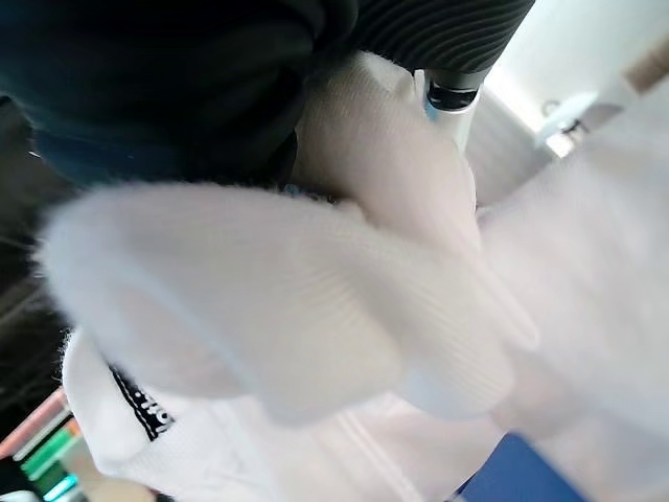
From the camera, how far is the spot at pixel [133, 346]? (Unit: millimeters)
77
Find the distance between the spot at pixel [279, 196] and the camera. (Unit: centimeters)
6.4
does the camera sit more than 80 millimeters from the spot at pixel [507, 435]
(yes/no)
yes
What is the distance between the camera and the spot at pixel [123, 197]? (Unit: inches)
2.4
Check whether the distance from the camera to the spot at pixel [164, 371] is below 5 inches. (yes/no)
yes
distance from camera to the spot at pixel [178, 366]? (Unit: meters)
0.081
